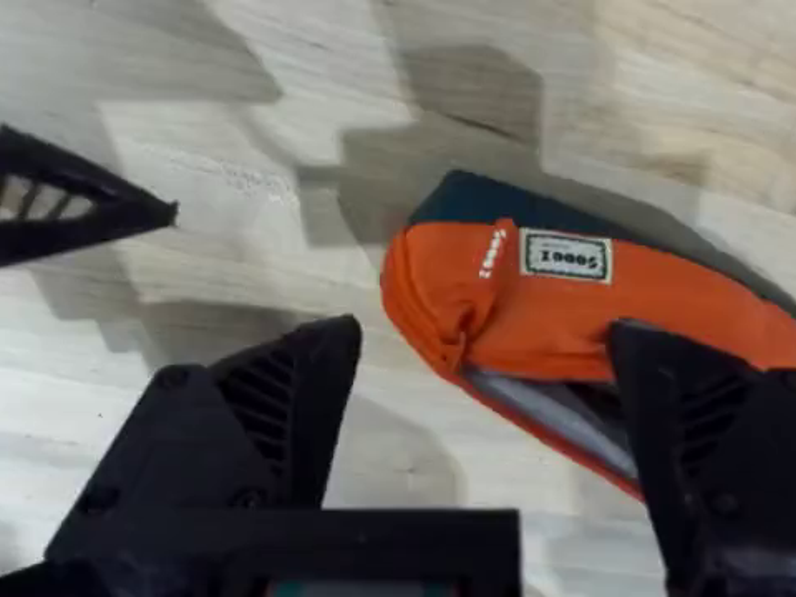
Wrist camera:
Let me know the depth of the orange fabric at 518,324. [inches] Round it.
8

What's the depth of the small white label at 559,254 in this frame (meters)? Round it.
0.24

